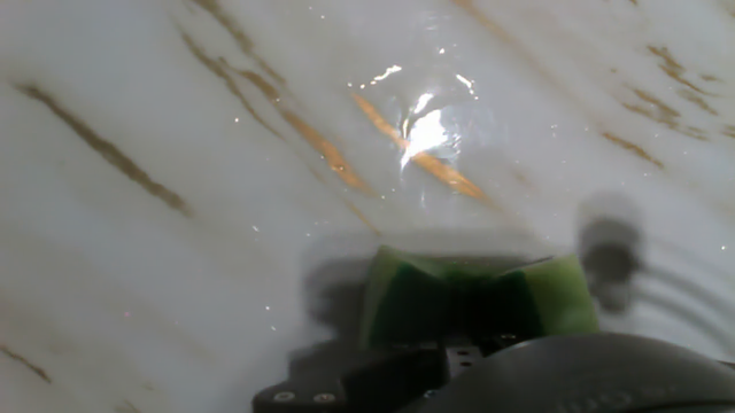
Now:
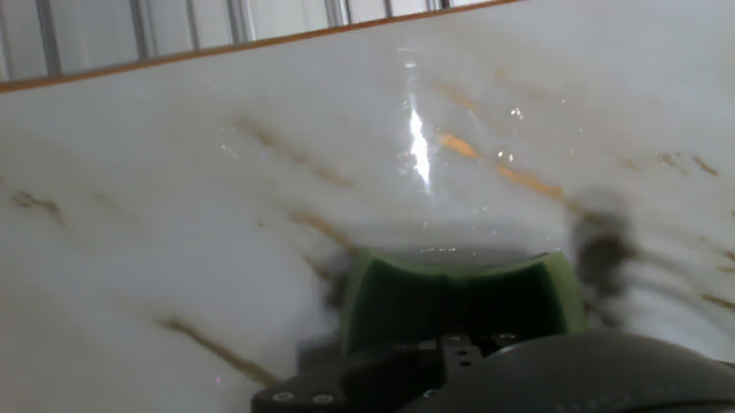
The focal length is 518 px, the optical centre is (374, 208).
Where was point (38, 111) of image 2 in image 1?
out of view
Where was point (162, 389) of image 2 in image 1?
[11, 160]
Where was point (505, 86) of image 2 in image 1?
out of view
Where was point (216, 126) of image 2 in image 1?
out of view
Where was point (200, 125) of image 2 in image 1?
out of view
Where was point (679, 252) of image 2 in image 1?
[585, 82]
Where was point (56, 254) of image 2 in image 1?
out of view
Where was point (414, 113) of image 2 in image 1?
out of view
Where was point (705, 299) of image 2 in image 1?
[606, 137]
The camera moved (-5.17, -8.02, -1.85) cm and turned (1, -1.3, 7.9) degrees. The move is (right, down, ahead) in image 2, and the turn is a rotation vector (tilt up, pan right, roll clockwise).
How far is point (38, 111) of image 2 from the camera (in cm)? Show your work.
Same point in image 1: out of view, so can't triangulate
Estimated depth ~ 24.4 cm
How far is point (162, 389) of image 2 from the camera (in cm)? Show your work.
Same point in image 1: (11, 160)
Lens distortion: small
Without the rotation = (11, 160) rotated by (-1, 1.3, -7.9) degrees = (26, 218)
Disparity in y = 218 - 389 = -171 px
Pixels from centre = 218 - 208 = 10 px
Depth = (focal length * move down - pixels from centre * move ahead) / disparity = (518 * (-8.02) - 10 * (-1.85)) / (-171) = (-4154.36 - (-18.5)) / (-171) = -4135.86 / (-171) = 24.2 cm
